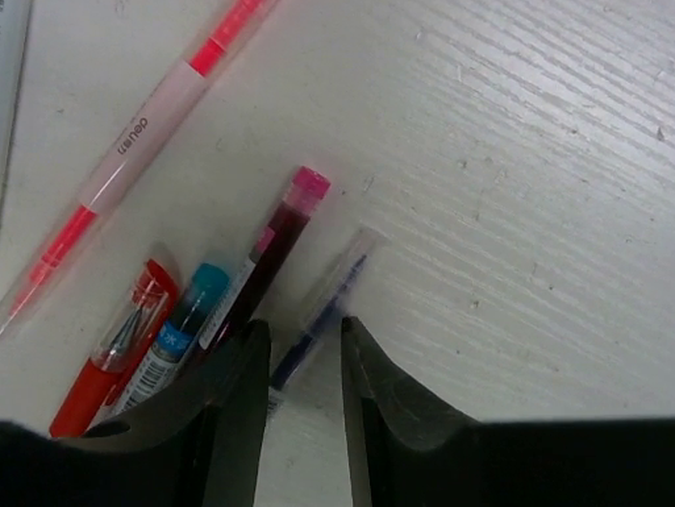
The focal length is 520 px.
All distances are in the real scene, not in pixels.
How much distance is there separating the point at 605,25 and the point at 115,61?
0.412 ft

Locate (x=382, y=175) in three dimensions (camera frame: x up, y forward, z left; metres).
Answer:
(0.021, 0.139, -0.012)

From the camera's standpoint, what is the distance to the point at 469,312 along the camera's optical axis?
145 millimetres

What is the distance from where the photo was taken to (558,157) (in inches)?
5.32

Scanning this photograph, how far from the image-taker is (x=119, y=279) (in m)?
0.15

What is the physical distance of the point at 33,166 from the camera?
0.477ft

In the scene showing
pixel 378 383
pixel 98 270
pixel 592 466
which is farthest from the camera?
pixel 98 270

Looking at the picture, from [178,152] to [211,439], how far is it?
90mm

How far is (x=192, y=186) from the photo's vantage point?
0.470ft

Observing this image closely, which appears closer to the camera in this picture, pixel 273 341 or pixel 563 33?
pixel 563 33

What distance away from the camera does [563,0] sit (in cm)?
12.8

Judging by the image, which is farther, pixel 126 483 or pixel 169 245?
pixel 169 245

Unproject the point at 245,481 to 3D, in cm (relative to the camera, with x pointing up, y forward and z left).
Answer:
(-4.6, 10.3, 1.9)

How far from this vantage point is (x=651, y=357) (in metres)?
0.14

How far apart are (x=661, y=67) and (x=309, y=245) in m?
0.10

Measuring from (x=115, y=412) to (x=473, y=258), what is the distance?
4.51 inches

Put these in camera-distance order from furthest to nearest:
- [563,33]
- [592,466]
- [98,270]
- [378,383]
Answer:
[98,270] > [563,33] > [378,383] > [592,466]

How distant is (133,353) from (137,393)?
0.039 feet

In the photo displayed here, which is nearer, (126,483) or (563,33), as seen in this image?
(126,483)

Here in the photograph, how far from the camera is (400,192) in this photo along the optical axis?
0.14m

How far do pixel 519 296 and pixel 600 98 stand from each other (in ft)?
0.18

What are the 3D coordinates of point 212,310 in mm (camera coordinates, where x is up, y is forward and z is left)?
(-16, 148, 36)

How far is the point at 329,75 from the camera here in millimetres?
135
